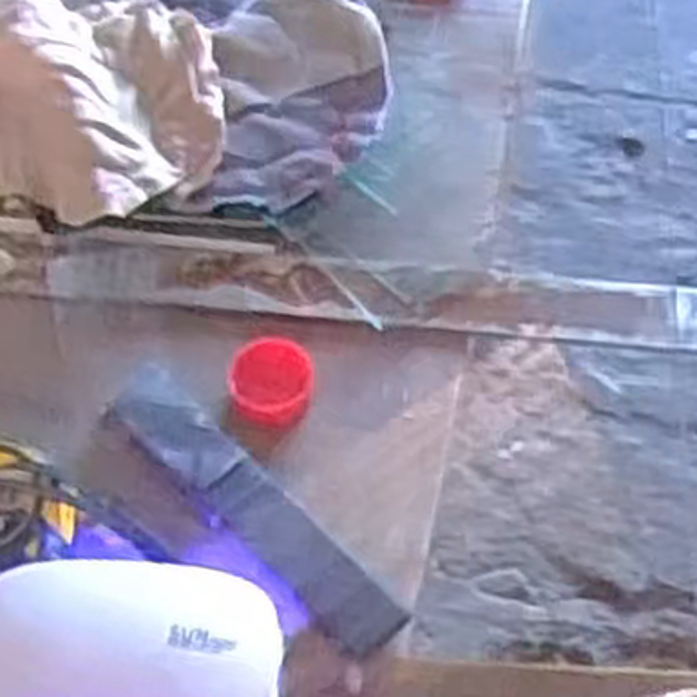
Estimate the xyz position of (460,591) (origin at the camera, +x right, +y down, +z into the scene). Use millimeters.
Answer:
(119, 257, 1447)

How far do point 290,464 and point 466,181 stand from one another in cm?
20.5

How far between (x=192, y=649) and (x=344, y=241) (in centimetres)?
25.5

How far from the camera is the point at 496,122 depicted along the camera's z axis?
0.783 m

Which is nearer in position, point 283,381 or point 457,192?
point 283,381

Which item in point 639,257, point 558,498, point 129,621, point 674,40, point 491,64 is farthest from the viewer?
point 674,40

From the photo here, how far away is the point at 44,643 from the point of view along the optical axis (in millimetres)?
541

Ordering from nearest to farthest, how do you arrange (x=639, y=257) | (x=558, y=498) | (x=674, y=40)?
(x=558, y=498) → (x=639, y=257) → (x=674, y=40)

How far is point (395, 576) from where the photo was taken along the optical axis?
2.004 ft

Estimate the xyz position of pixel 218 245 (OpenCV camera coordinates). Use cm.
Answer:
(-6.8, -5.4, 71.9)

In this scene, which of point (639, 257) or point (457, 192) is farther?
point (639, 257)

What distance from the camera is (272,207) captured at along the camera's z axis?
2.374 ft

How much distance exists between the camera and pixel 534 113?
181.3 centimetres

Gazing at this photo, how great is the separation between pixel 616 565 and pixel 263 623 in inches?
38.54

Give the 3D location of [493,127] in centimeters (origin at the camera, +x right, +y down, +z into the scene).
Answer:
(8.2, -12.5, 78.0)

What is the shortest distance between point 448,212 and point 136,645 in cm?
30.9

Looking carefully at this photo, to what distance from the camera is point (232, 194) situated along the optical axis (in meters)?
0.725

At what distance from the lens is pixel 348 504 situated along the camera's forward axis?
0.631 meters

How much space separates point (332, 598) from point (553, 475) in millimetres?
960

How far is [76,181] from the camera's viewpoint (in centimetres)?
71.1

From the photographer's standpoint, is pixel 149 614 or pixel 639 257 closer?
pixel 149 614

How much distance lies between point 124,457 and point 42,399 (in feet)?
0.174

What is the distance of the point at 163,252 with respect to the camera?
0.720 meters
